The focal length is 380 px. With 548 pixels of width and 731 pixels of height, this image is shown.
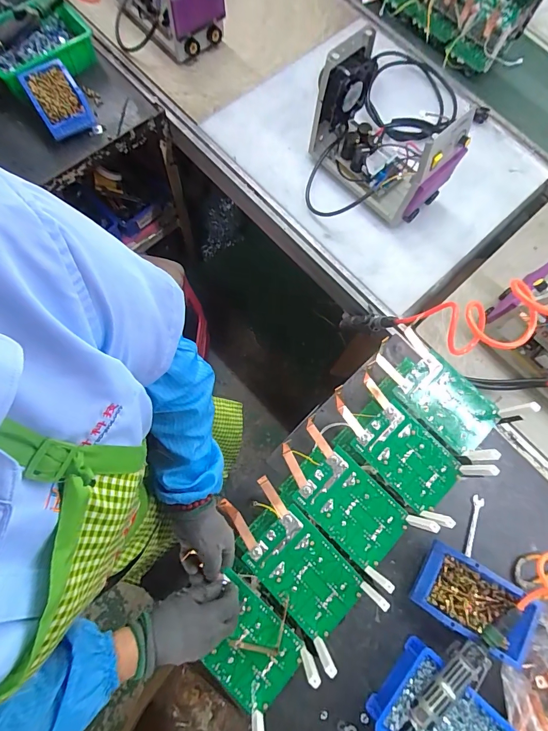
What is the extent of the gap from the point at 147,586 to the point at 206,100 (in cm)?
112.6

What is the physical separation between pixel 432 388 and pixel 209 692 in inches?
46.34

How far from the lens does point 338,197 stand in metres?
0.900

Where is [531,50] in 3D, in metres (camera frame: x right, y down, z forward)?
(0.729, -0.890, 1.075)

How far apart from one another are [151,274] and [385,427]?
45.8cm

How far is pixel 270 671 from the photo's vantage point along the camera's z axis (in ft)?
1.752

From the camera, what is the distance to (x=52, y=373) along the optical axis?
22.7 cm

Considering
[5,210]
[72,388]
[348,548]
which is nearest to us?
[5,210]

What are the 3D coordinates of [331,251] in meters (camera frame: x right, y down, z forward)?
(0.133, -0.266, 0.886)

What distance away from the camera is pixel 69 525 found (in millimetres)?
262

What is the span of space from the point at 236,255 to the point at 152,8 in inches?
31.65

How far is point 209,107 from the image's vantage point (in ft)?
3.270

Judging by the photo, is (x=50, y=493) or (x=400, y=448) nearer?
(x=50, y=493)

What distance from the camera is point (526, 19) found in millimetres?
1006

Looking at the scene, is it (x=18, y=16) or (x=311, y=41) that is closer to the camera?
(x=18, y=16)

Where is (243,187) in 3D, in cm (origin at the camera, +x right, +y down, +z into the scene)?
(-7.3, -43.2, 92.2)

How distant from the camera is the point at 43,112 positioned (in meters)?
0.861

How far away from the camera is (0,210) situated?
0.194 metres

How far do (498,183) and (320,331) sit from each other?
830mm

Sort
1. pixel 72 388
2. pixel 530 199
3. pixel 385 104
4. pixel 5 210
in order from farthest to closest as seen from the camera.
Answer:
pixel 385 104 → pixel 530 199 → pixel 72 388 → pixel 5 210

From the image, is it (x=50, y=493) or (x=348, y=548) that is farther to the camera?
(x=348, y=548)

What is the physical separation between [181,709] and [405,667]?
0.857 meters

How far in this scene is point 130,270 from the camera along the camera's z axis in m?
0.308
